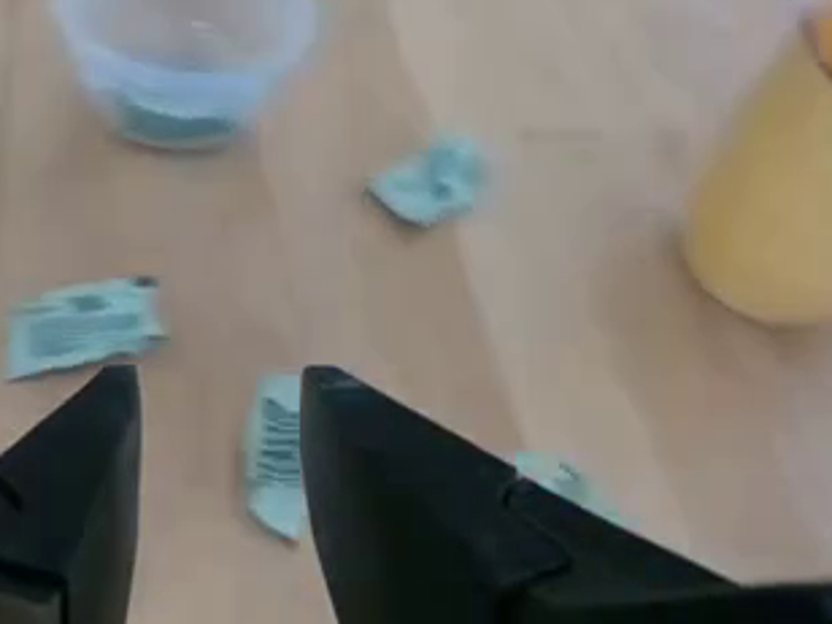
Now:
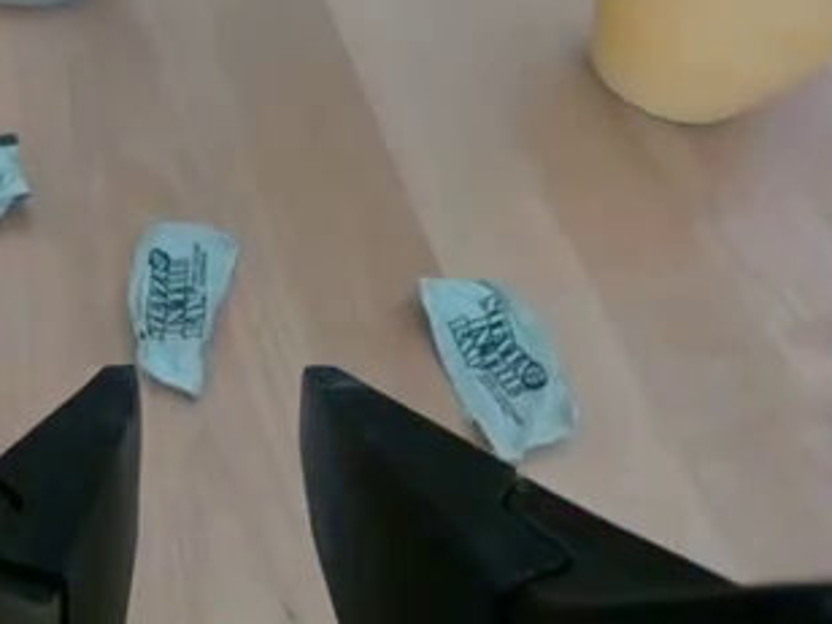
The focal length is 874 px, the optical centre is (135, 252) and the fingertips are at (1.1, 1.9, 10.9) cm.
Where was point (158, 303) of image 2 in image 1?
[268, 452]
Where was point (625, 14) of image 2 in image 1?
[713, 221]
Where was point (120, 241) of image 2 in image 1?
[238, 389]
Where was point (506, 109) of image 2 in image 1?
[597, 290]
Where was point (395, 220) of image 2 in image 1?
[487, 392]
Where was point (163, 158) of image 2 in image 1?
[280, 312]
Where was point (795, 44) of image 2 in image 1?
out of view
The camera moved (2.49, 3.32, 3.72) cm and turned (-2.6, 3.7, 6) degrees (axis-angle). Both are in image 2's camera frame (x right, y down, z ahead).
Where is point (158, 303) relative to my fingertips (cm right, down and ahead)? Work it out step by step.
In image 1: (268, 452)
Lens distortion: small
Corrected for the turn = (268, 452) rotated by (2.6, -3.7, -6) degrees = (228, 397)
Parallax in y = 397 - 303 = 94 px
Pixels from centre = 397 - 252 = 145 px
Depth = (focal length * move down - pixels from centre * move ahead) / parallax = (874 * 3.32 - 145 * 3.72) / 94 = (2901.68 - 539.4) / 94 = 2362.28 / 94 = 25.1 cm
Right of the camera = (x - centre x) * depth / focal length = (158 - 135) * 25.1 / 874 = 0.7 cm
Down from the camera = (y - centre y) * depth / focal length = (303 - 252) * 25.1 / 874 = 1.5 cm
From the fingertips = (right, down, depth) - fingertips = (0.7, 1.5, 25.1) - (1.1, 1.9, 10.9) = (-0.4, -0.4, 14.2) cm
Is that point where the fingertips would close? no
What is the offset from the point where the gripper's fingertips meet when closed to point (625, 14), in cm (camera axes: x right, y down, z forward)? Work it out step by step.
In image 1: (713, 221)
Lens distortion: small
Corrected for the turn = (713, 221) rotated by (2.6, -3.7, -6) degrees = (629, 128)
Parallax in y = 128 - 14 = 114 px
Pixels from centre = 128 - 252 = -124 px
Depth = (focal length * move down - pixels from centre * move ahead) / parallax = (874 * 3.32 - (-124) * 3.72) / 114 = (2901.68 - (-461.28)) / 114 = 3362.96 / 114 = 29.5 cm
Right of the camera ≈ 16.7 cm
Down from the camera ≈ -8.1 cm
From the fingertips = (right, down, depth) - fingertips = (16.7, -8.1, 29.5) - (1.1, 1.9, 10.9) = (15.6, -10.0, 18.6) cm
Is that point where the fingertips would close? no
